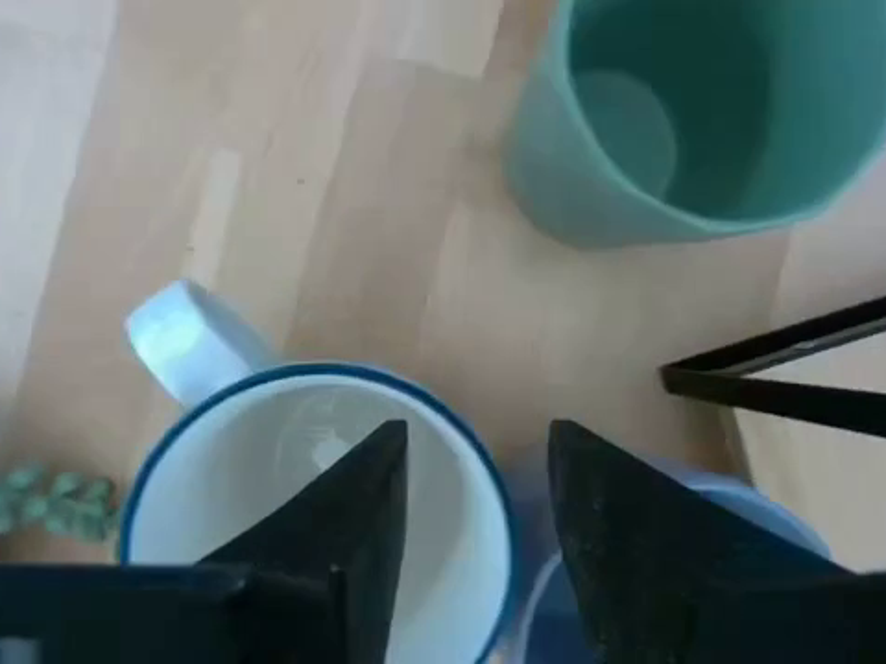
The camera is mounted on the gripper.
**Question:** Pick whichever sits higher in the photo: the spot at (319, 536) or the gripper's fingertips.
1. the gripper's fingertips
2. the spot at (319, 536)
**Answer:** 1

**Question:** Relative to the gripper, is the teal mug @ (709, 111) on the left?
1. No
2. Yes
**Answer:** 1

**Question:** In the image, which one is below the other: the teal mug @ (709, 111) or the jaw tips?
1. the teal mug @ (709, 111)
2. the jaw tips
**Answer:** 2

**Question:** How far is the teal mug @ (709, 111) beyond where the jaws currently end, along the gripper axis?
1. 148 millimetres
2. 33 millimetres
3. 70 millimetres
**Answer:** 1

